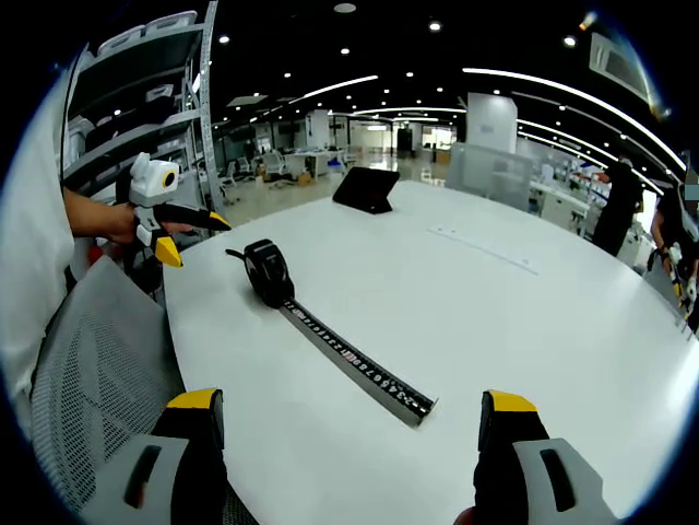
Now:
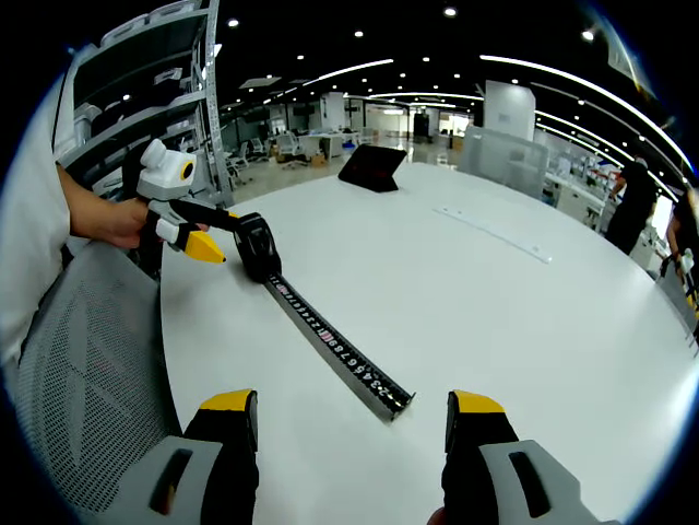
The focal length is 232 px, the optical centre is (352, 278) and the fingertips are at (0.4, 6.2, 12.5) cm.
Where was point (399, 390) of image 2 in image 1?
[422, 398]
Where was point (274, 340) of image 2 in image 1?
[298, 363]
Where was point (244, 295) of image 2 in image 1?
[259, 320]
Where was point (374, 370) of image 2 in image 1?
[398, 383]
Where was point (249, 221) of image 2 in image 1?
[262, 248]
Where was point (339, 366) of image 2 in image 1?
[365, 383]
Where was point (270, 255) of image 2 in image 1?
[283, 281]
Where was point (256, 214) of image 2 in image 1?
[267, 241]
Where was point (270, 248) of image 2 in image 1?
[284, 274]
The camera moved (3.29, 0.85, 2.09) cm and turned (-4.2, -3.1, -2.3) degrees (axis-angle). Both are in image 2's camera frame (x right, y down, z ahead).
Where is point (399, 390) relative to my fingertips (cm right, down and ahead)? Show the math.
Same point in image 1: (422, 398)
Lens distortion: too large to triangulate
Depth ~ 17.2 cm
Right of the camera ~ 3.8 cm
Down from the camera ~ 9.2 cm
From the fingertips = (right, down, depth) - fingertips = (3.8, 9.2, 17.2) - (0.4, 6.2, 12.5) = (3.4, 3.0, 4.7) cm
If I closed now, would that point be between the fingertips? no
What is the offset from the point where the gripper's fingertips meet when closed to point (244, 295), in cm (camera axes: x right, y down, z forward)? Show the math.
Same point in image 1: (259, 320)
Lens distortion: too large to triangulate
Depth ~ 28.9 cm
Right of the camera ~ -14.7 cm
Down from the camera ~ 2.3 cm
From the fingertips = (right, down, depth) - fingertips = (-14.7, 2.3, 28.9) - (0.4, 6.2, 12.5) = (-15.1, -3.9, 16.4) cm
If I closed now, would that point be between the fingertips? no
